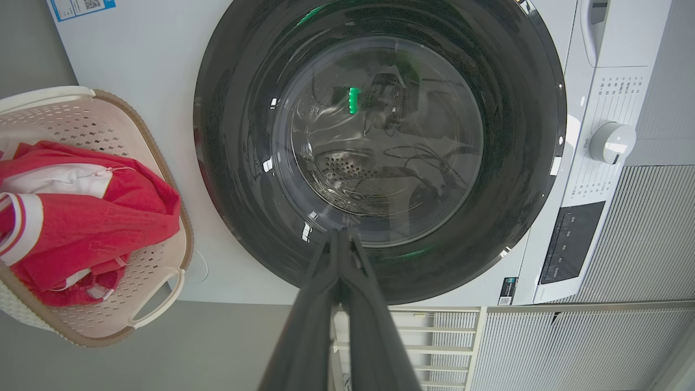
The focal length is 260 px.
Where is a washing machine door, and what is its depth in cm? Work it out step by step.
Position in the image: (227, 162)
Edge pixels: (196, 152), (562, 152)
Apparent size = 562 - 196 = 366 px
Physical size ~ 44.5 cm
Depth = focal length * physical size / apparent size = 260 * 44.5 / 366 = 31.6 cm
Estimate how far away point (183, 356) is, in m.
0.558
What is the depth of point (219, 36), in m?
0.287
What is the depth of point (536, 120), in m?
0.288
